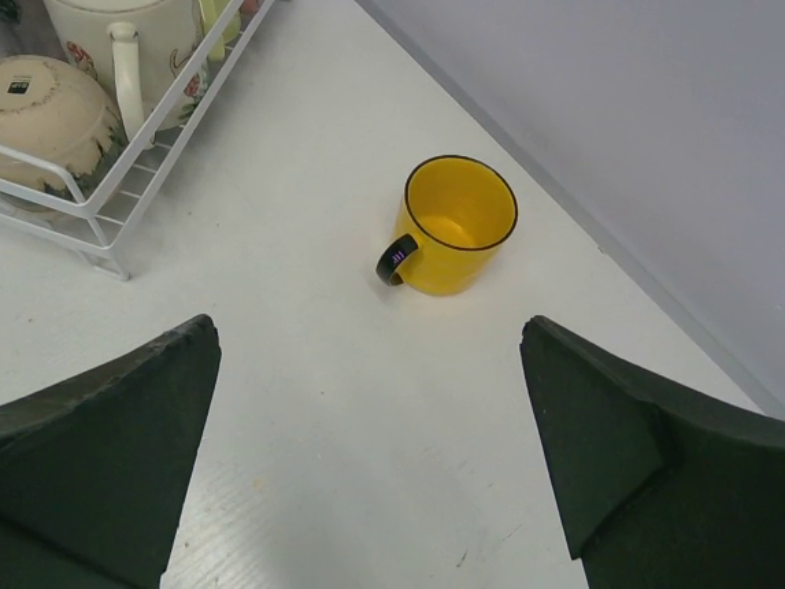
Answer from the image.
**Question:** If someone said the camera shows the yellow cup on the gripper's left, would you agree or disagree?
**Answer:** Disagree

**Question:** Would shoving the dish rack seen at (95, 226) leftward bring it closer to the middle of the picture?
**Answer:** No

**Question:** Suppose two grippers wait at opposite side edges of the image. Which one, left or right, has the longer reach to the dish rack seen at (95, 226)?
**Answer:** Right

